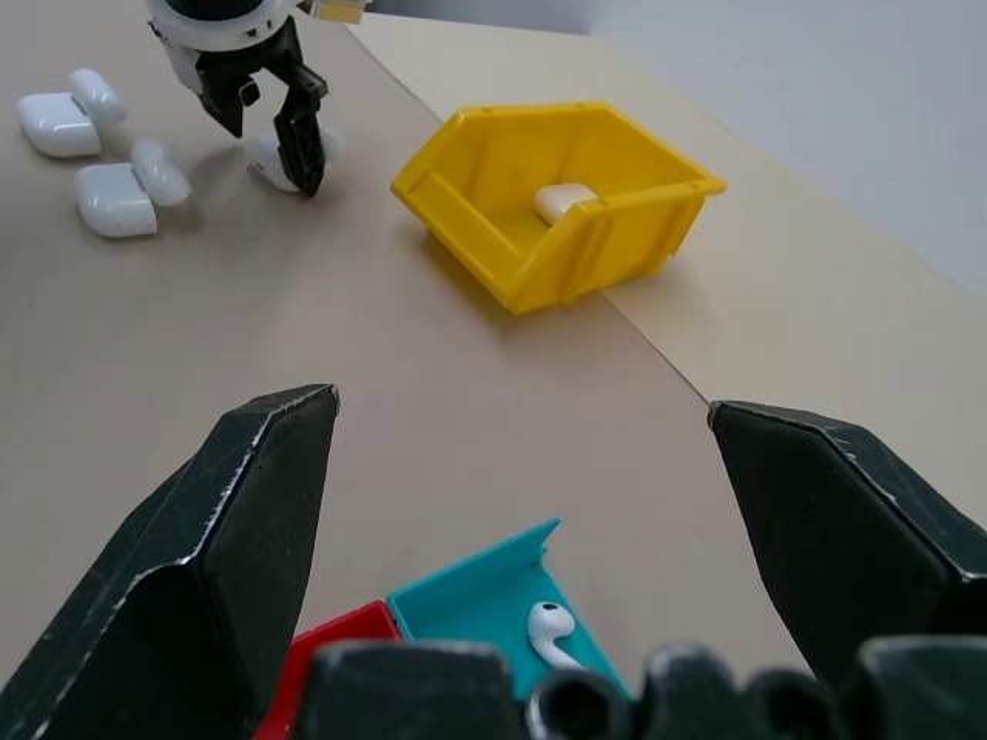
Please work out how wide the bin at pixel (491, 196) is.
=> About 15.0 cm.
Can you tell how far the bin at pixel (491, 196) is from the camera?
=> About 41.5 cm.
